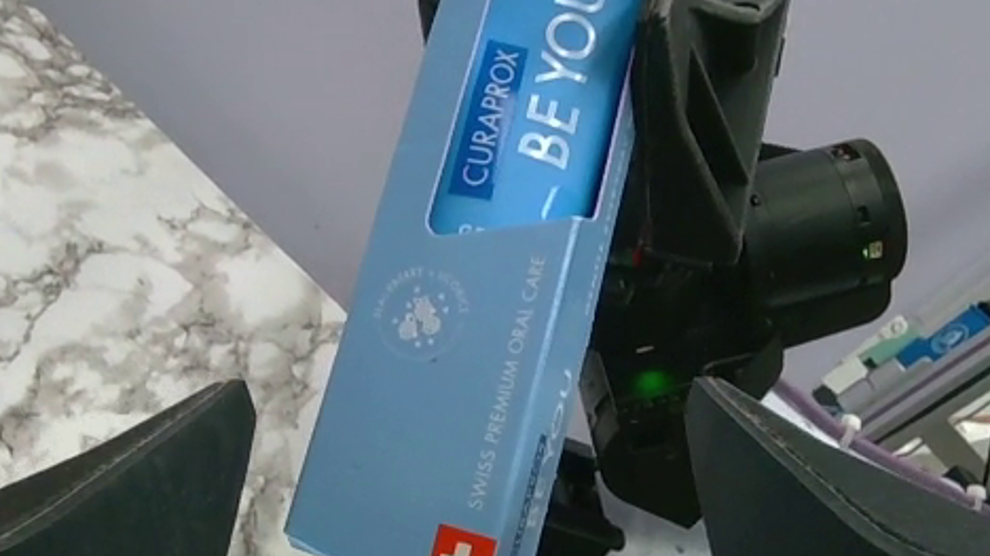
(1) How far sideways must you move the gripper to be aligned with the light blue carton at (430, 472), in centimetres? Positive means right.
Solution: -0.4
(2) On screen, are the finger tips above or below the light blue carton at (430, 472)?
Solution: above
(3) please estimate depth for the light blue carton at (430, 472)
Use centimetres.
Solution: 12.8
